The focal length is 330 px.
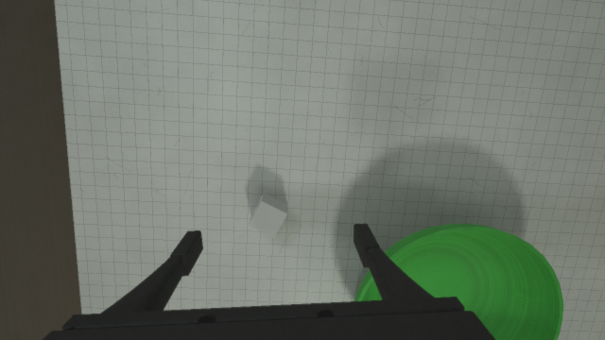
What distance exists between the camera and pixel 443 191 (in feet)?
0.976

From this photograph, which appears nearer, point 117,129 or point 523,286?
point 117,129

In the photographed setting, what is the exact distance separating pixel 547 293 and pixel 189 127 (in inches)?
13.11

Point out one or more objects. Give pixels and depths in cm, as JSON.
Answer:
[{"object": "bowl", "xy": [482, 278], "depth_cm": 31.2}]

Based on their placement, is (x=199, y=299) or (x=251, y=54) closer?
(x=251, y=54)

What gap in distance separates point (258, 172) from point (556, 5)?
0.283 m

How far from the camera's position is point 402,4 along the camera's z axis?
0.262m

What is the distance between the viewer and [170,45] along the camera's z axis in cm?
26.0

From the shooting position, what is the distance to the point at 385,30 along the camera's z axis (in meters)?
0.265

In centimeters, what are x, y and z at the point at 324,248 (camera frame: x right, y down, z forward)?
(2.1, 7.4, 30.4)

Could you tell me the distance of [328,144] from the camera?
28.3 cm

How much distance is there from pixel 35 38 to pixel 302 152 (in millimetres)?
716

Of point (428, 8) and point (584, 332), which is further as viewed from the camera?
point (584, 332)

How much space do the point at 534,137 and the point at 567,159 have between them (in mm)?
40

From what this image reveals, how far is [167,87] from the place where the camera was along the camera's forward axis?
0.874ft

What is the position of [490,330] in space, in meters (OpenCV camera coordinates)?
(0.180, 0.154, 0.313)

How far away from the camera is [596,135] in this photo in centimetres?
29.3

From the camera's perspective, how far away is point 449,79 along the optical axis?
0.906 feet
